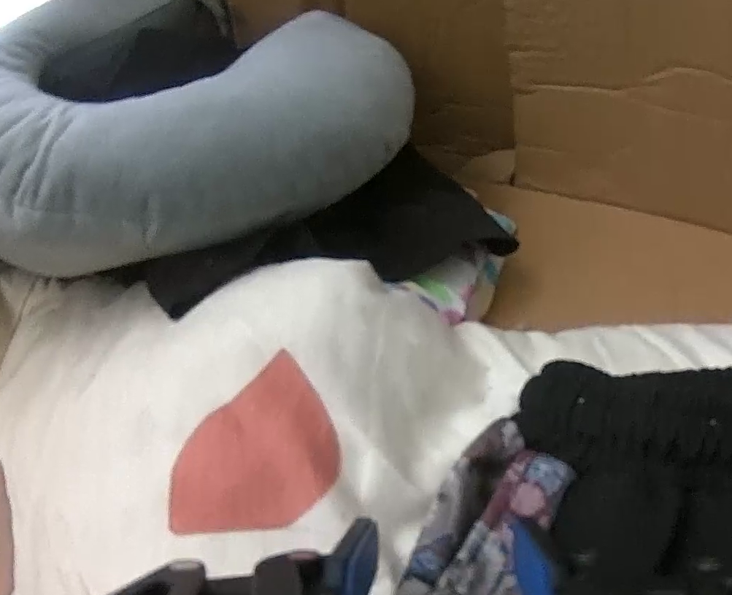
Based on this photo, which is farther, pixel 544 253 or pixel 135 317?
pixel 544 253

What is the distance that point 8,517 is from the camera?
18.6cm

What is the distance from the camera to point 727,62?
0.756ft

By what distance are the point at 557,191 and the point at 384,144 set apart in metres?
0.155

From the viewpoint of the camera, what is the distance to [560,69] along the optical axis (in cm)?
29.8

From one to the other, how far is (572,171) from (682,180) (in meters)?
0.076

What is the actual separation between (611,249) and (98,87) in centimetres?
31.0

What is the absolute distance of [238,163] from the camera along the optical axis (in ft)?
0.708

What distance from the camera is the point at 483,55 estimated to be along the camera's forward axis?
0.321 meters

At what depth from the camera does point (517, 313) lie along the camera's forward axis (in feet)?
0.921

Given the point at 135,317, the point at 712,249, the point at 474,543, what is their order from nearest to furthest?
1. the point at 474,543
2. the point at 135,317
3. the point at 712,249

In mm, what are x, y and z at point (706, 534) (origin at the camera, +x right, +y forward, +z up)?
(106, 130, -71)

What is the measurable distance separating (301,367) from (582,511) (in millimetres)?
108

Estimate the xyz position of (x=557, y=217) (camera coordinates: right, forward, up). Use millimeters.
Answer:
(124, 336, 56)

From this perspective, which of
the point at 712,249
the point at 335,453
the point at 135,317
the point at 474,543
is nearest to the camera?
the point at 474,543

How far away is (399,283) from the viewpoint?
0.250 meters

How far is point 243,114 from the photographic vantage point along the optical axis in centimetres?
21.9

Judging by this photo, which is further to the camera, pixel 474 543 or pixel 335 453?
pixel 335 453

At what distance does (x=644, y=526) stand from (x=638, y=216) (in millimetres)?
244

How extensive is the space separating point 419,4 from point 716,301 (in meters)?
0.257

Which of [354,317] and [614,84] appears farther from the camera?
[614,84]

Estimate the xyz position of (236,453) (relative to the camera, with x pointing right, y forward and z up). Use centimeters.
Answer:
(-4.6, 17.6, -5.2)

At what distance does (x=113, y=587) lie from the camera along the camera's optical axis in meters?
0.162
